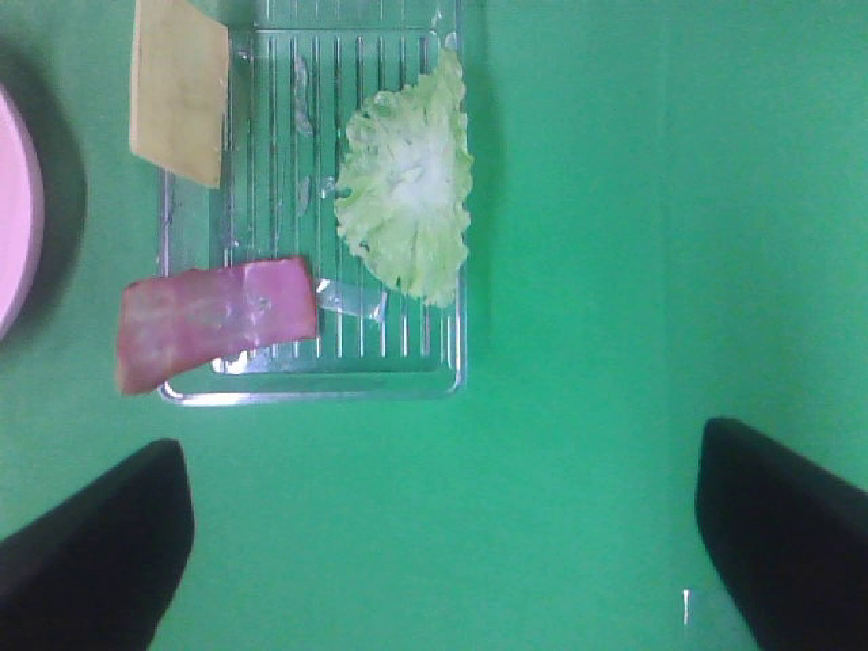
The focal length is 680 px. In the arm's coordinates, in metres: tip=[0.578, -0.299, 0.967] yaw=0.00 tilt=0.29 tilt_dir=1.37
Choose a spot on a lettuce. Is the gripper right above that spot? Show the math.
Lettuce: at (404, 179)
Spot straight below the gripper: (397, 324)
Error right in the image: about 0.003 m
Error up in the image: about 0.074 m
Image right, in the arm's axes = (cos(yaw), sin(yaw)) = (cos(0.00), sin(0.00)) = (1.000, 0.000)
Image up, in the arm's axes = (-sin(yaw), cos(yaw)) = (0.000, 1.000)
Move = error right * image right + error up * image up = 0.003 * (1.000, 0.000) + 0.074 * (0.000, 1.000) = (0.003, 0.074) m
Target = tip + move = (0.578, -0.299) + (0.003, 0.074) = (0.581, -0.225) m
Distance to move = sqrt(0.003^2 + 0.074^2) = 0.074 m
Lined up (within 0.02 m)? 0.074 >= 0.02, so no
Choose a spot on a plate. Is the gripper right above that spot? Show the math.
Plate: at (22, 202)
Spot straight below the gripper: (397, 324)
Error right in the image: about -0.177 m
Error up in the image: about 0.058 m
Image right, in the arm's axes = (cos(yaw), sin(yaw)) = (cos(0.00), sin(0.00)) = (1.000, 0.000)
Image up, in the arm's axes = (-sin(yaw), cos(yaw)) = (0.000, 1.000)
Move = error right * image right + error up * image up = -0.177 * (1.000, 0.000) + 0.058 * (0.000, 1.000) = (-0.177, 0.058) m
Target = tip + move = (0.578, -0.299) + (-0.177, 0.058) = (0.401, -0.241) m
Distance to move = sqrt((-0.177)^2 + 0.058^2) = 0.186 m
Lined up (within 0.02 m)? 0.186 >= 0.02, so no
